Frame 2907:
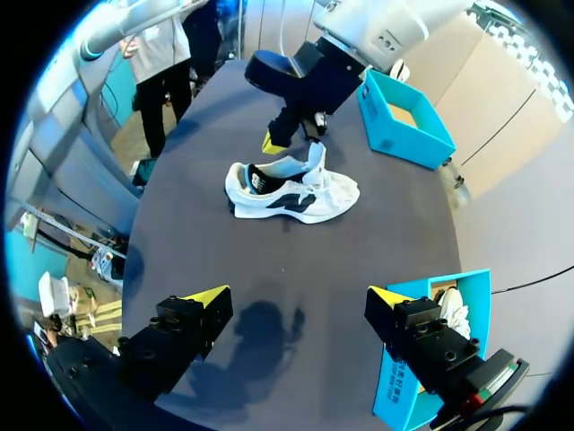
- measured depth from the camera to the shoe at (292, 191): 0.340 m
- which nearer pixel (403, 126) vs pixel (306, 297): pixel (306, 297)
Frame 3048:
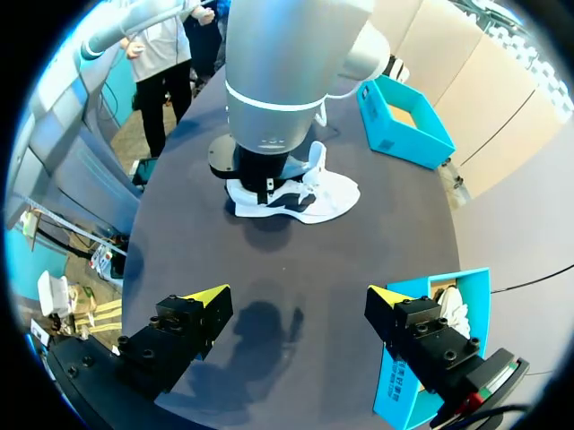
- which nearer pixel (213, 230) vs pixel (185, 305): pixel (185, 305)
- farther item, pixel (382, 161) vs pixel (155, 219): pixel (382, 161)
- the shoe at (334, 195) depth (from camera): 0.389 m
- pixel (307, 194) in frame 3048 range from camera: 0.358 m
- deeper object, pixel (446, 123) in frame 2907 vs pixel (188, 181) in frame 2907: pixel (446, 123) in frame 2907
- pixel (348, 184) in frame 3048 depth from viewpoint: 0.410 m
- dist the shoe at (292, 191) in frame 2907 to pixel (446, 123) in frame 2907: 2.523 m
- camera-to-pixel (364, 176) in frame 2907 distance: 0.496 m
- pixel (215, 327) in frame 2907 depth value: 0.086 m
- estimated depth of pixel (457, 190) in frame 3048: 1.734 m
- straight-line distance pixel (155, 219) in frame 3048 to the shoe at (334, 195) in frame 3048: 0.427 m
